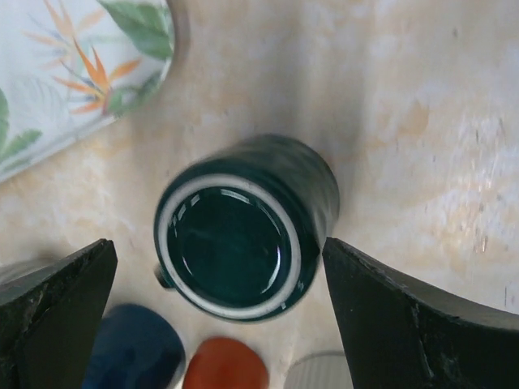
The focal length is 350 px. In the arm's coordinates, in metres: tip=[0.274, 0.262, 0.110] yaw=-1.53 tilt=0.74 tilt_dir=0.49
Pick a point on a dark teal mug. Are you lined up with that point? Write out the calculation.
Dark teal mug: at (248, 210)
Where the gripper would land if lowered vertically: (224, 240)
Offset right in the picture ≈ 0.012 m
Offset up in the picture ≈ 0.016 m
Picture right, in the arm's axes = (cos(yaw), sin(yaw)) = (cos(-1.53), sin(-1.53)) = (0.041, -0.999)
Picture up, in the arm's axes = (-sin(yaw), cos(yaw)) = (0.999, 0.041)
Move = offset right × picture right + offset up × picture up = 0.012 × (0.041, -0.999) + 0.016 × (0.999, 0.041) = (0.016, -0.011) m
New position = tip + move = (0.274, 0.262) + (0.016, -0.011) = (0.290, 0.251) m
Distance to move = √(0.016² + (-0.011)²) = 0.019 m
Lined up (within 0.02 m)? 0.019 < 0.02, so yes
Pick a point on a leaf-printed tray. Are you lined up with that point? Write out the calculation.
Leaf-printed tray: at (14, 73)
Where the gripper would land if lowered vertically: (224, 240)
Offset right in the picture ≈ -0.213 m
Offset up in the picture ≈ 0.088 m
Picture right, in the arm's axes = (cos(yaw), sin(yaw)) = (cos(-1.53), sin(-1.53)) = (0.041, -0.999)
Picture up, in the arm's axes = (-sin(yaw), cos(yaw)) = (0.999, 0.041)
Move = offset right × picture right + offset up × picture up = -0.213 × (0.041, -0.999) + 0.088 × (0.999, 0.041) = (0.079, 0.216) m
New position = tip + move = (0.274, 0.262) + (0.079, 0.216) = (0.353, 0.478) m
Distance to move = √(0.079² + 0.216²) = 0.230 m
Lined up (within 0.02 m)? 0.230 ≥ 0.02, so no
